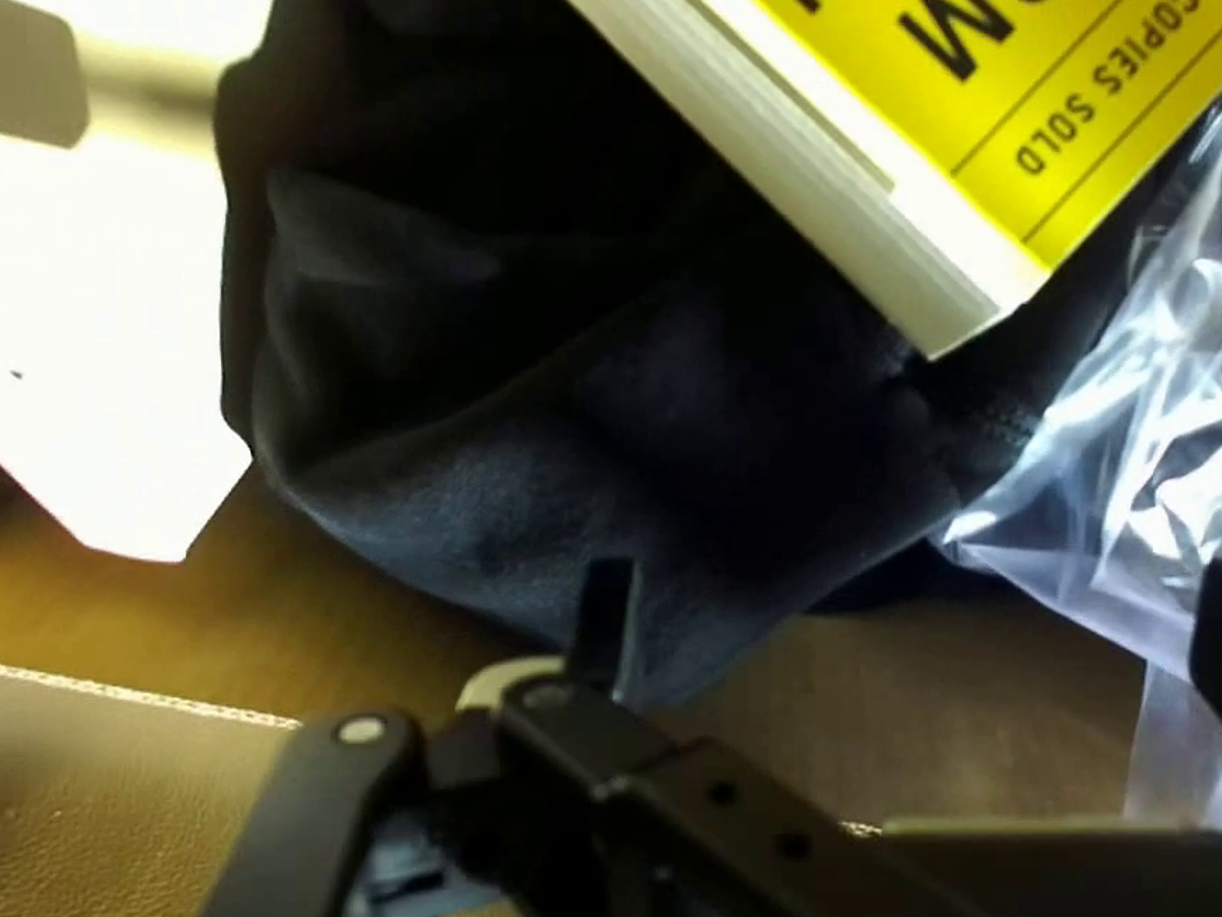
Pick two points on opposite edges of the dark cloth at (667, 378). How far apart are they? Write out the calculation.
Actual size ≈ 18.2 cm
Edge pixels: (222, 165), (949, 513)
Apparent size = √((949 − 222)² + (513 − 165)²) = 806 px
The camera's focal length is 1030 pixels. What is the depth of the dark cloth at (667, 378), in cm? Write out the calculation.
Depth = focal length × actual size / apparent size = 1030 × 18.2 / 806 = 23.3 cm
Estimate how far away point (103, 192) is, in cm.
21.3
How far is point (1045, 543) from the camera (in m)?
0.276
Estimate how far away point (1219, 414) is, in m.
0.246
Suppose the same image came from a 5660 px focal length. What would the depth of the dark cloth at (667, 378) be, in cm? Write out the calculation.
Depth = focal length × actual size / apparent size = 5660 × 18.2 / 806 = 127.8 cm
